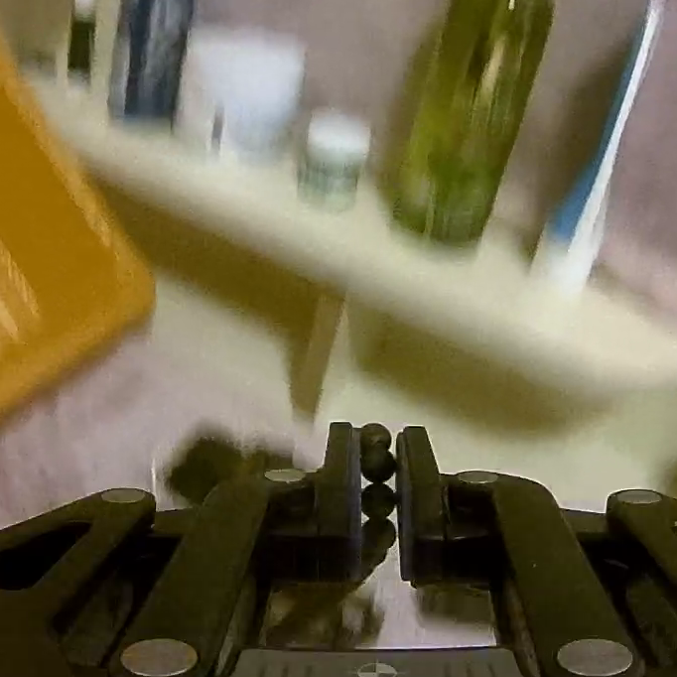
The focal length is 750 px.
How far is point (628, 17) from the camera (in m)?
0.313
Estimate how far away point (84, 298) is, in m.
0.368
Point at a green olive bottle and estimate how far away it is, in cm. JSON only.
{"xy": [489, 43], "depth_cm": 30.5}
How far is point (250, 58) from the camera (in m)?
0.350
